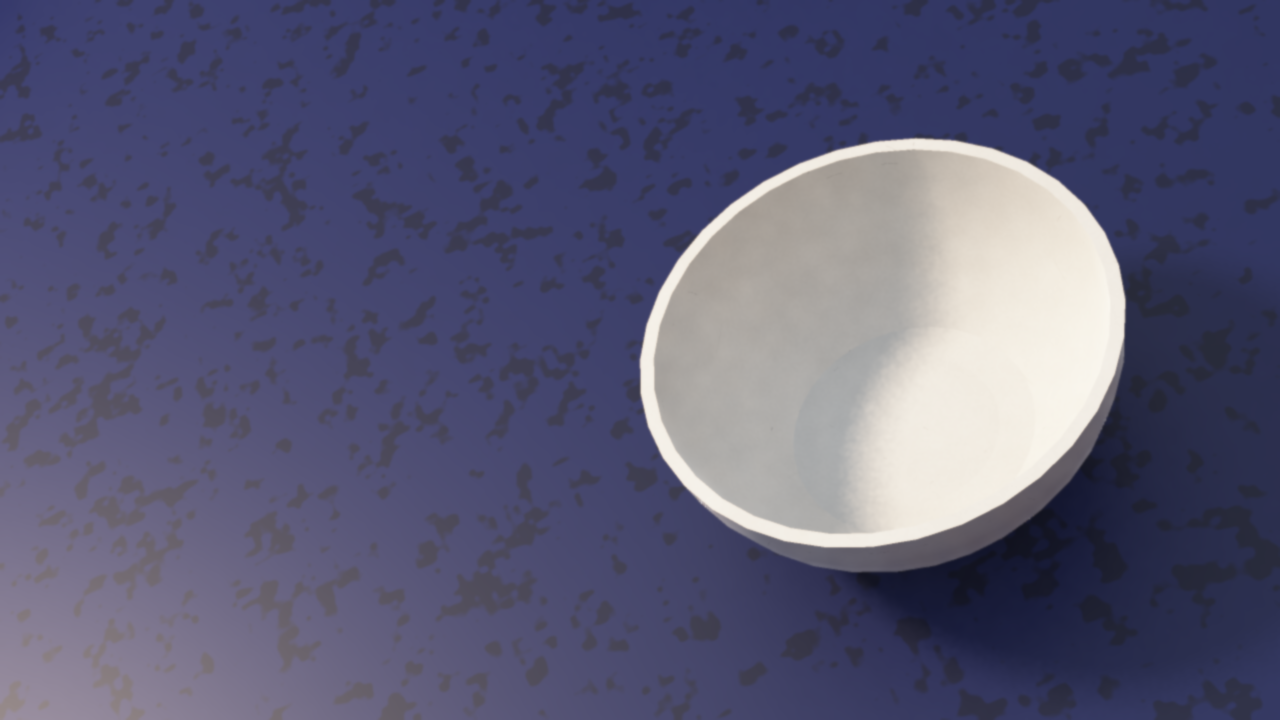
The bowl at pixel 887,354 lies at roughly 18.9 in from the camera.
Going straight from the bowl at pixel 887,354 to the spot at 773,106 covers 3.7 in.
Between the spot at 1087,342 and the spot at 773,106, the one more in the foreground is the spot at 1087,342.
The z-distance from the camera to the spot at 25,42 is 25.9 in.
